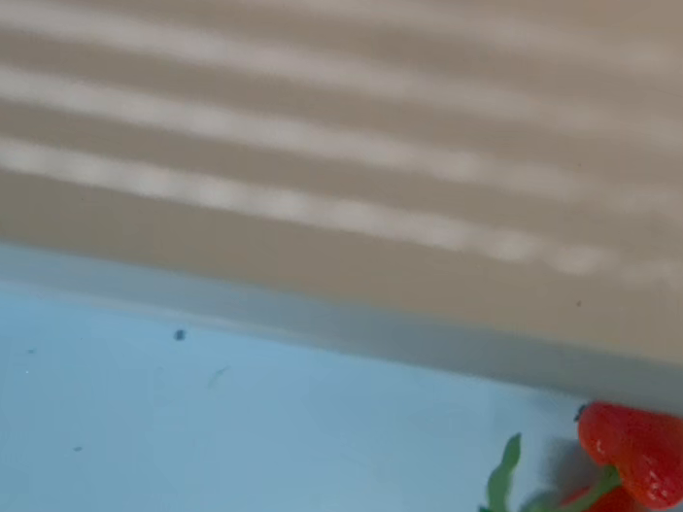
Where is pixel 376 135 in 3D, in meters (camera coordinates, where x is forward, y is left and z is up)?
(0.162, -0.010, 0.028)

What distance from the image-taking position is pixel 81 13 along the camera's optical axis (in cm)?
18.0

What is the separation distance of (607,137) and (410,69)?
52mm

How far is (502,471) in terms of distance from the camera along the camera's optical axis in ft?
0.49

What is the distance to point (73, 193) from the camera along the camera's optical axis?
0.18 m

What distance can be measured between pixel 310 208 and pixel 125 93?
0.172ft

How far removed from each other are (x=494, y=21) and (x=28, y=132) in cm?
11.6

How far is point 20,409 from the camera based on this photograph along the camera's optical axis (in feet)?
0.58

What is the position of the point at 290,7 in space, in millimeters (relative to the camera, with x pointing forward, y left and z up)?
(171, 11, 59)

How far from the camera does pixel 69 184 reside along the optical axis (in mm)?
177

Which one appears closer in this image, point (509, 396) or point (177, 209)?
point (509, 396)

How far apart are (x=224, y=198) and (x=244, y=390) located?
0.141ft

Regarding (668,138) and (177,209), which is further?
(177,209)

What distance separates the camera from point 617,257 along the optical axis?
0.15 metres

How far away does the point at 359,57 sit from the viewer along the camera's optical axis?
16.6 cm

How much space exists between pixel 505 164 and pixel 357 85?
1.63 inches

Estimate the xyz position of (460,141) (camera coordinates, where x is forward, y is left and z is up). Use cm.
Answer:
(15.8, -3.0, 2.6)

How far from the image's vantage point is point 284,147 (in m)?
0.17

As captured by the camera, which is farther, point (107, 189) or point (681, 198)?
point (107, 189)

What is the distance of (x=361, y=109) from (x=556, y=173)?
1.98 inches

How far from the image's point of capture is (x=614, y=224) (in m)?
0.15
